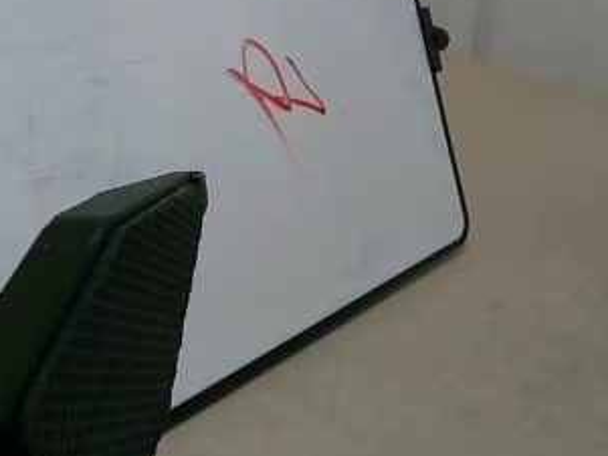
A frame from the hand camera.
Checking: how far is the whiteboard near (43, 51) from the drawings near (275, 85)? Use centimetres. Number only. 9.0
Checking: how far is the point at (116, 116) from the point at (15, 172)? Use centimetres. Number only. 3.6
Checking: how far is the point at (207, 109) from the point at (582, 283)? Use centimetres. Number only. 20.2
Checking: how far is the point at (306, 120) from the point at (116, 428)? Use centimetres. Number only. 22.4
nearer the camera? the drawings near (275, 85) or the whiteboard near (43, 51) whiteboard
